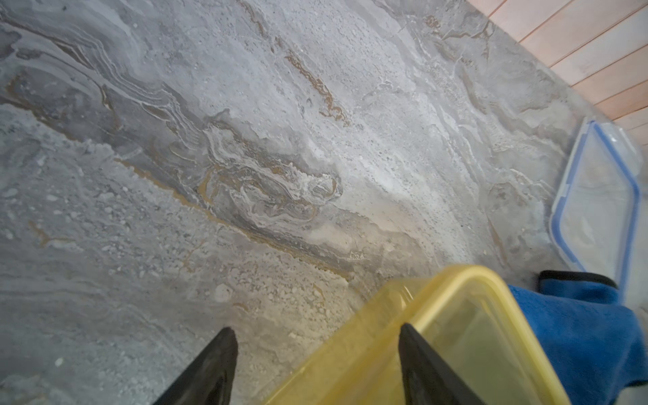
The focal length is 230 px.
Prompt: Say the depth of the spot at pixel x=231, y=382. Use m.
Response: Roughly 0.087 metres

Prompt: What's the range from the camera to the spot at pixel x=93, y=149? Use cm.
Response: Roughly 12.9 centimetres

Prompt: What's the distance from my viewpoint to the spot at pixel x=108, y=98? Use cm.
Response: Roughly 13.5 centimetres

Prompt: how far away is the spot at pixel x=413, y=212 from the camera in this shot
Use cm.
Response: Roughly 20.1 centimetres

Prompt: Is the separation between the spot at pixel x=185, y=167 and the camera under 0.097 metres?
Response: No

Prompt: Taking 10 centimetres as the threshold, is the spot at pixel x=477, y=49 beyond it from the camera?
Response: Yes

